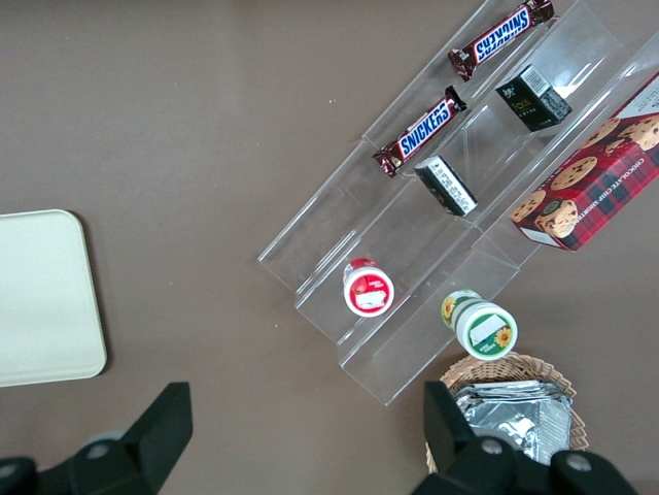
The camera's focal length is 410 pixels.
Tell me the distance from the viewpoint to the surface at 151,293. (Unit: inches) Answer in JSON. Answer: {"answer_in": 23.6}
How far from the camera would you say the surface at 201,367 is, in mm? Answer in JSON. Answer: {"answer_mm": 619}
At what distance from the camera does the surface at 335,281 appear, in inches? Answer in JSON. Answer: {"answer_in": 22.9}
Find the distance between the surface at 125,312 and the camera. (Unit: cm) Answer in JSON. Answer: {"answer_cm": 60.5}
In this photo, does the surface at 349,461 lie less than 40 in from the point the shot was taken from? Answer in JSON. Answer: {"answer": true}
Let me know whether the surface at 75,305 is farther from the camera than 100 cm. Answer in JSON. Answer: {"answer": false}
